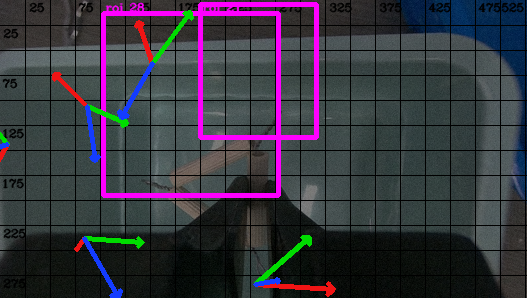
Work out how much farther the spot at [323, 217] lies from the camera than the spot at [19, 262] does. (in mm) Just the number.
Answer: 244
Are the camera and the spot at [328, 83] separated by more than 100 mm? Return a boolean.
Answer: True
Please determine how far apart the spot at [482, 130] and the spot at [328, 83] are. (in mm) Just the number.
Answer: 90
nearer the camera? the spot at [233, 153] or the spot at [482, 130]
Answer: spot at [482, 130]
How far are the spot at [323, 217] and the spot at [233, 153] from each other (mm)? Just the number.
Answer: 162
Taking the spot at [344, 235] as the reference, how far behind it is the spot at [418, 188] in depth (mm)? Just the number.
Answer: 147
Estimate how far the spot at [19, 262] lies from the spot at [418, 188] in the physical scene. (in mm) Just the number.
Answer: 196
